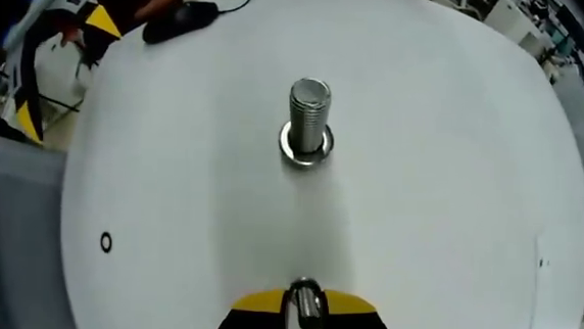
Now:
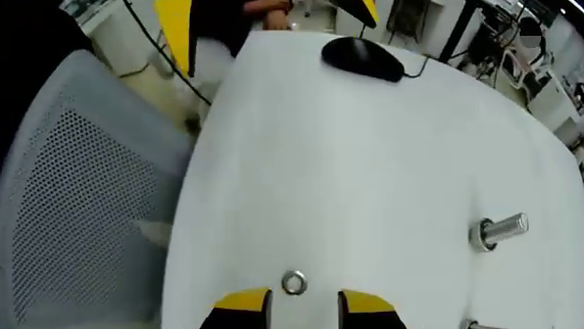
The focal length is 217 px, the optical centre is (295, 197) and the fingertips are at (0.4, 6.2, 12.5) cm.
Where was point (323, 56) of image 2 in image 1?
[144, 39]
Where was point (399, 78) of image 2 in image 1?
[215, 18]
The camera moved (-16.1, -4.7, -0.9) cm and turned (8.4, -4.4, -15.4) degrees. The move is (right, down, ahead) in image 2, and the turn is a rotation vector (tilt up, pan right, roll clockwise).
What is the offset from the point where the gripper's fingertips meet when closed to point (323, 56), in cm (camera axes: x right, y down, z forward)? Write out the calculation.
In image 1: (144, 39)
Lens distortion: too large to triangulate
Estimated depth ≈ 23.1 cm
Right of the camera ≈ 3.5 cm
Down from the camera ≈ -17.8 cm
Offset = (right, down, depth) - fingertips = (3.5, -17.8, 23.1) - (0.4, 6.2, 12.5) = (3.1, -24.0, 10.6) cm
Would the fingertips close on that exact spot? no
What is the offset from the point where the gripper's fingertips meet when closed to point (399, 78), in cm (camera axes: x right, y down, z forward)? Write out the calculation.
In image 1: (215, 18)
Lens distortion: too large to triangulate
Estimated depth ≈ 22.3 cm
Right of the camera ≈ 13.2 cm
Down from the camera ≈ -15.2 cm
Offset = (right, down, depth) - fingertips = (13.2, -15.2, 22.3) - (0.4, 6.2, 12.5) = (12.8, -21.4, 9.8) cm
Would the fingertips close on that exact spot? no
